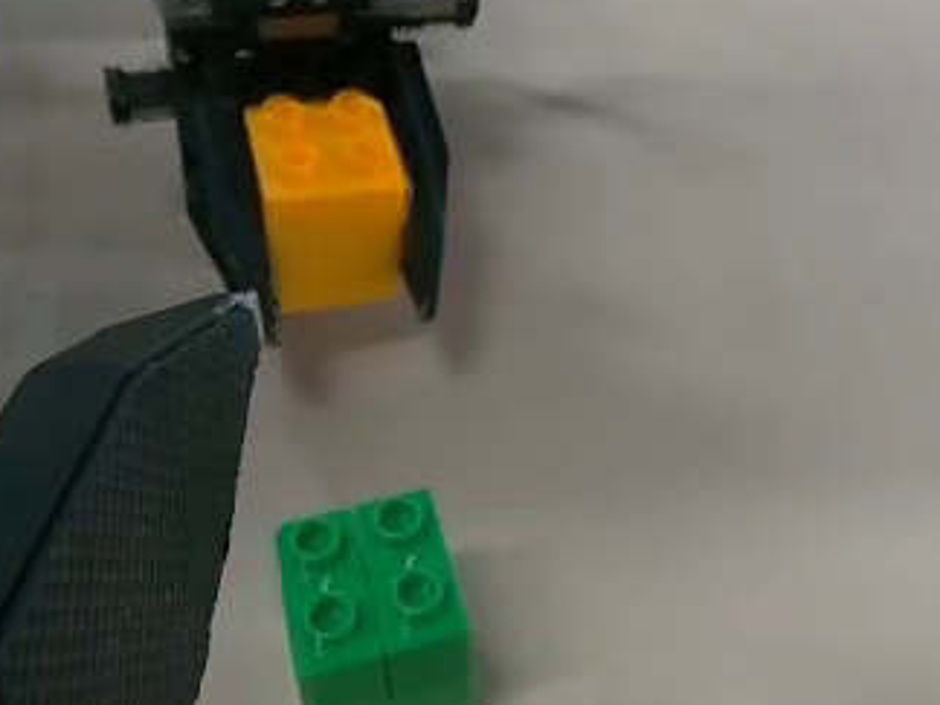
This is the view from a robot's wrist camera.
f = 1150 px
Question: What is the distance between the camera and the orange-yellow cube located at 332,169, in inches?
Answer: around 10.2 inches

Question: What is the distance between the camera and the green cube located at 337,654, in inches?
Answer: around 7.5 inches

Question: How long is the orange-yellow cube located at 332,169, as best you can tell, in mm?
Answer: around 48 millimetres

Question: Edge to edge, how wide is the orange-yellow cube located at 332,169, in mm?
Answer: around 32 millimetres

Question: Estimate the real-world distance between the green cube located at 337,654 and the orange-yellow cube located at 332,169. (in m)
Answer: around 0.109 metres

